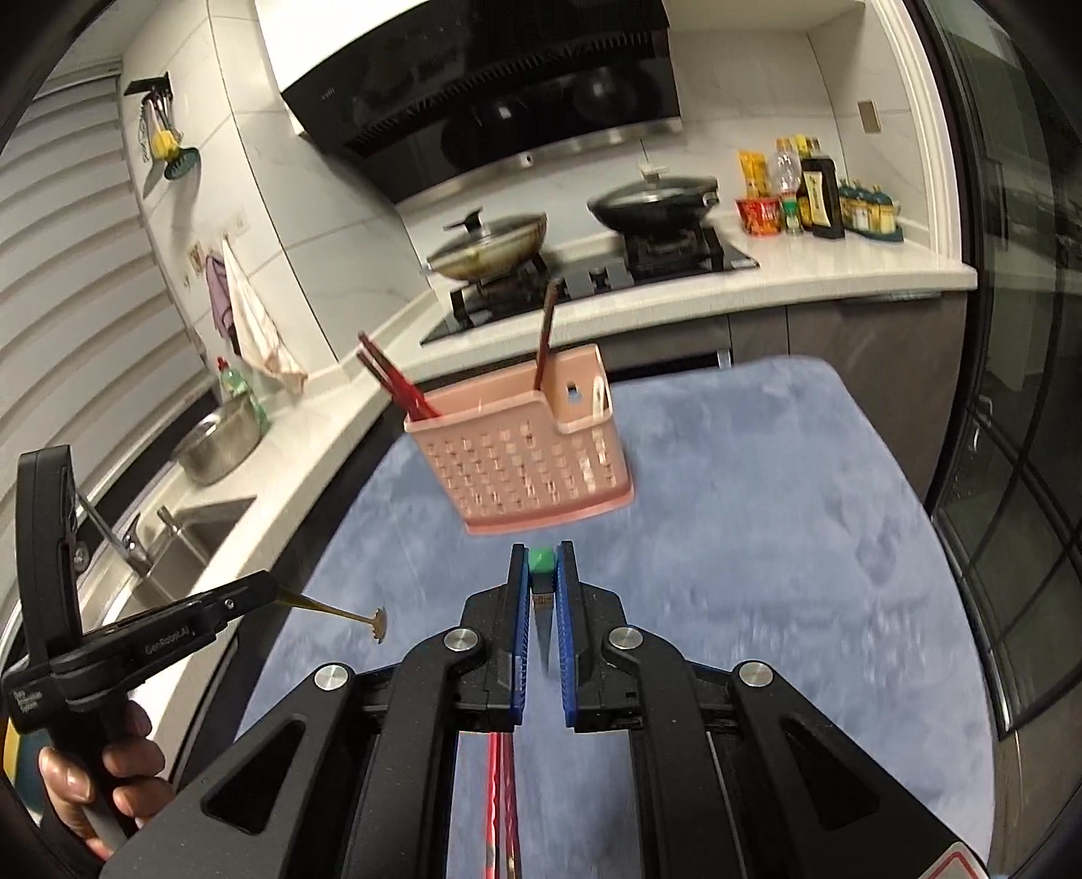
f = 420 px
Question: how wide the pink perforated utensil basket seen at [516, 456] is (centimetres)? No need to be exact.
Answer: 18

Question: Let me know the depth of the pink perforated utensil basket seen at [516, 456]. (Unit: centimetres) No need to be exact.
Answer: 38

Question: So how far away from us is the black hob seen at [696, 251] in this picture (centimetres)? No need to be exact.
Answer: 83

